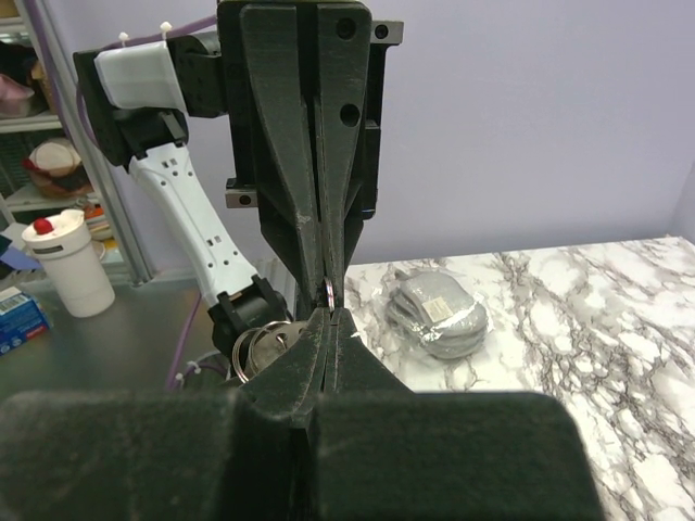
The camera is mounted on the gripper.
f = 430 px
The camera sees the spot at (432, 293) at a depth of 24.6 in.
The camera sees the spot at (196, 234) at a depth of 19.7 in.
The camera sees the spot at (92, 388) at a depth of 23.2 in.
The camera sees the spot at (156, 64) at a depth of 14.0 in.
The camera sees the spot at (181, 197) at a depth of 19.7 in.
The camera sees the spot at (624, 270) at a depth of 29.1 in.
